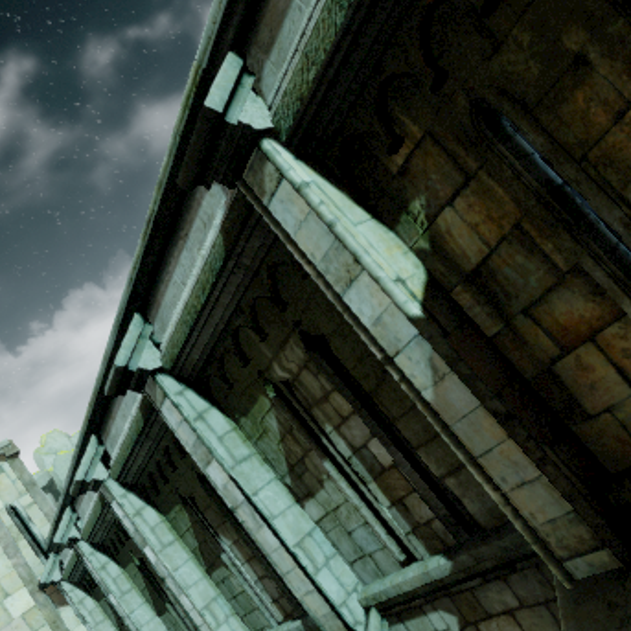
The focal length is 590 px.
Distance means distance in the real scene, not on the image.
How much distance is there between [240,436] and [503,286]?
4057mm

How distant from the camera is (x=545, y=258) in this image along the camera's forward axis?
3.75 meters

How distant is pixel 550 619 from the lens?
15.3 ft

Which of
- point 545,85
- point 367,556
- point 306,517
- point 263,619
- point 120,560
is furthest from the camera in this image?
point 120,560

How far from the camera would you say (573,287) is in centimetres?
369

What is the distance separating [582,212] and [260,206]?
7.72ft

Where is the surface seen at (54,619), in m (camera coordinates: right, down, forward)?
(-6.71, 7.86, 15.16)

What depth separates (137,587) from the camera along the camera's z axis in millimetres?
12319

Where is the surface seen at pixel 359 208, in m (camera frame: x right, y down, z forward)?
(0.34, -0.79, 4.47)

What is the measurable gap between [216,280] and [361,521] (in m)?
2.91

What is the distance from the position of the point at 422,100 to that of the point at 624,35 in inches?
50.3

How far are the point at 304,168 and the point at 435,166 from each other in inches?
39.0

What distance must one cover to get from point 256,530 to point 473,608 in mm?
2667

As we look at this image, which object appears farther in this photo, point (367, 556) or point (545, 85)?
point (367, 556)

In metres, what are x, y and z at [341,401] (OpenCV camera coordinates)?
(0.26, 0.83, 5.57)

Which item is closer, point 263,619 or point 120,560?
point 263,619

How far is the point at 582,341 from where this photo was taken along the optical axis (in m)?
3.77

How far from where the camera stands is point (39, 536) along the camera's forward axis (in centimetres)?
1617

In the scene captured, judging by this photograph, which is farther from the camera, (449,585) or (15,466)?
(15,466)

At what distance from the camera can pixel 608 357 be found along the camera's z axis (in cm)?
369

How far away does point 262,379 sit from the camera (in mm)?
6318

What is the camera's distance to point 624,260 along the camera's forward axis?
3.57 m

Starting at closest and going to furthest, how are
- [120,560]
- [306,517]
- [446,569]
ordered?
[446,569]
[306,517]
[120,560]
